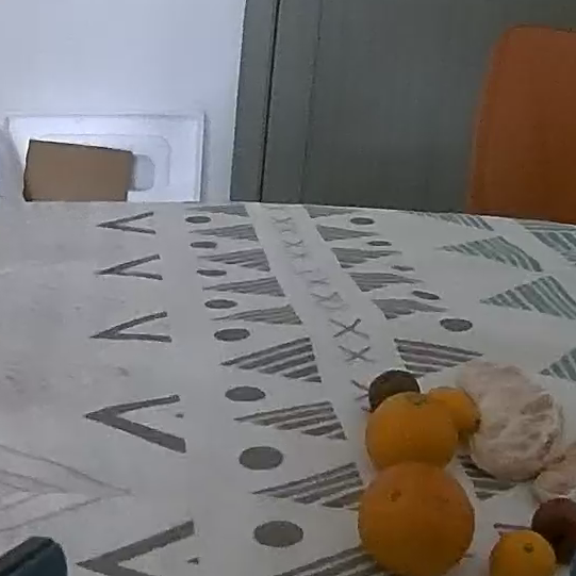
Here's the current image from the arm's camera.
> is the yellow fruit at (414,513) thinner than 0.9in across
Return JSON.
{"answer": false}
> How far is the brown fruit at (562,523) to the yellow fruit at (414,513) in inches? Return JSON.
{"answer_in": 2.5}
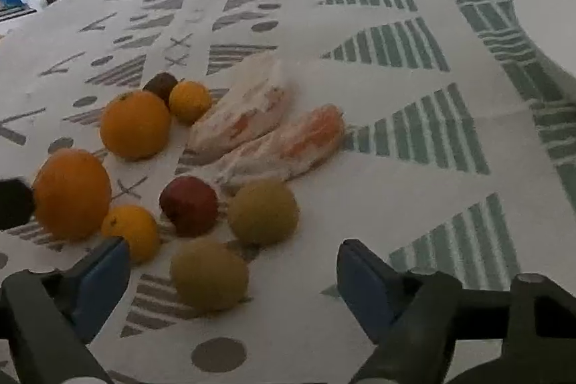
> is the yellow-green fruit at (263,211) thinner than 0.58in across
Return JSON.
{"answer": false}
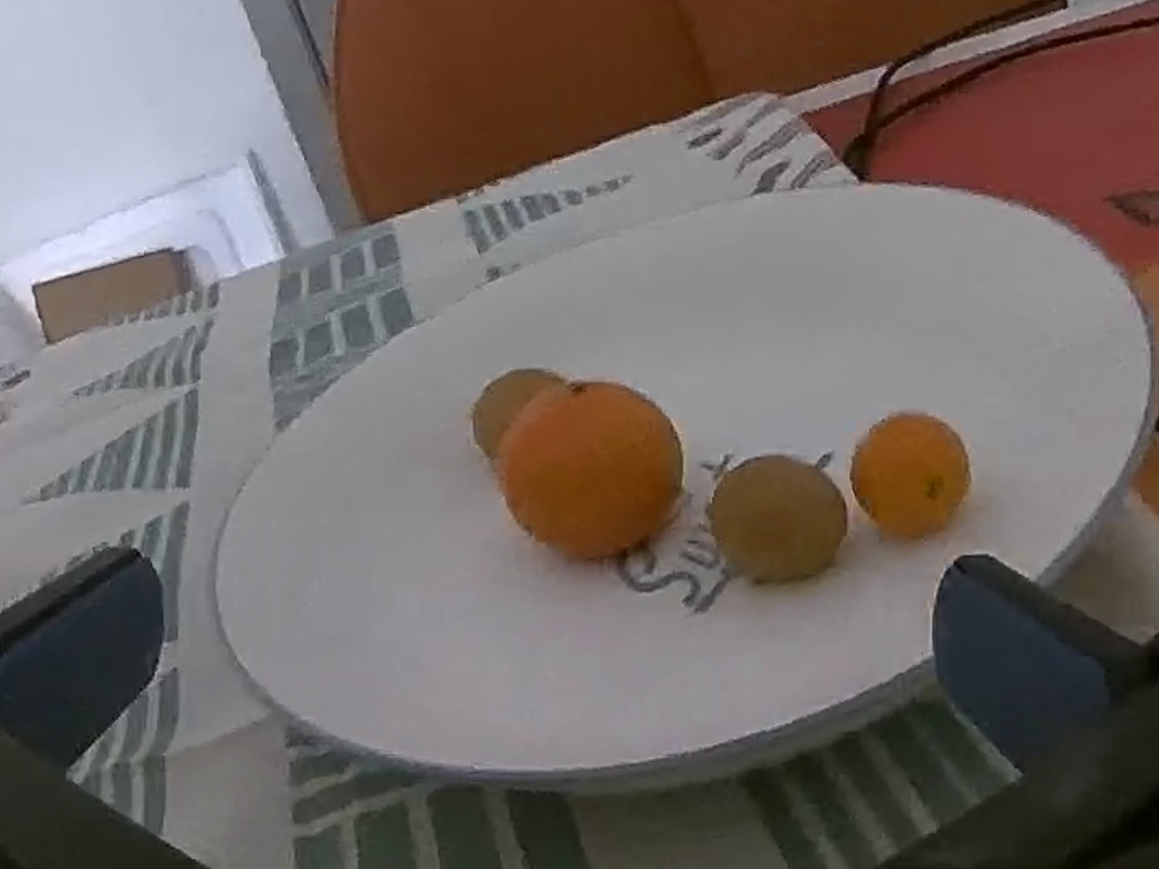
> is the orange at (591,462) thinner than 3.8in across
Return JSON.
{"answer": true}
